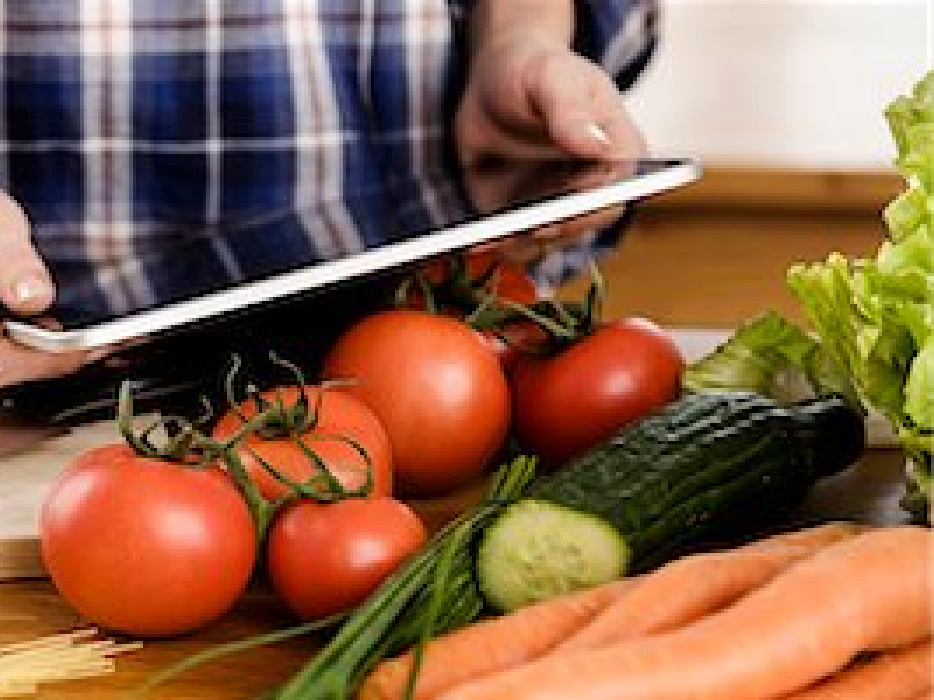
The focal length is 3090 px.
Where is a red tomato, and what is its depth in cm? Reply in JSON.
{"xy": [148, 544], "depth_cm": 94.5}
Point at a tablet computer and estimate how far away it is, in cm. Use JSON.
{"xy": [327, 250], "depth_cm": 106.9}
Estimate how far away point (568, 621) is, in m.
0.916
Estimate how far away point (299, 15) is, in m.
1.259
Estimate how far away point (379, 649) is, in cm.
91.3
